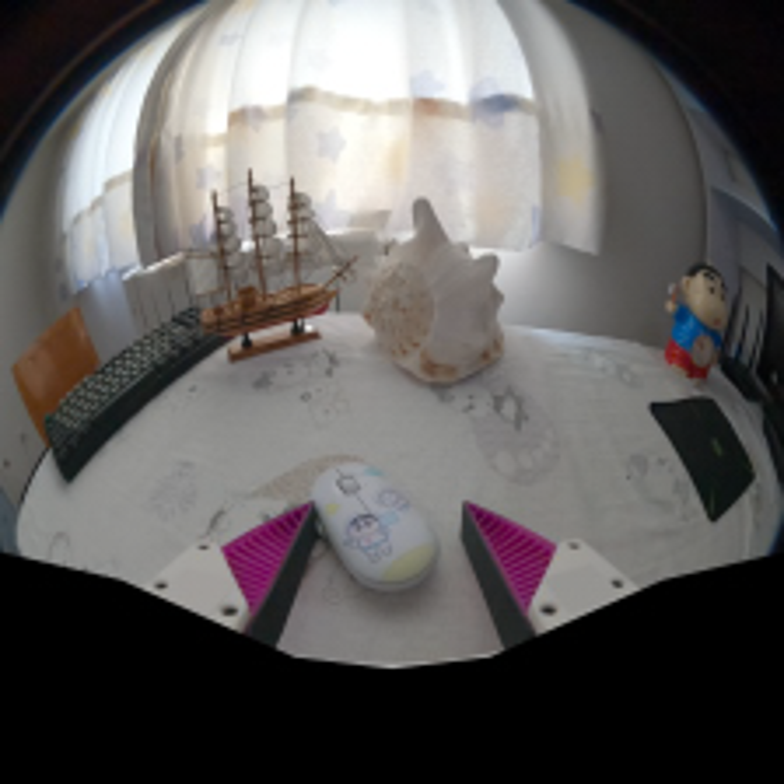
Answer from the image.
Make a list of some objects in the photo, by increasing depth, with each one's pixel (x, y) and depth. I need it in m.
- white computer mouse: [376, 533]; 0.164 m
- white conch shell: [432, 306]; 0.311 m
- wooden model sailing ship: [278, 292]; 0.363 m

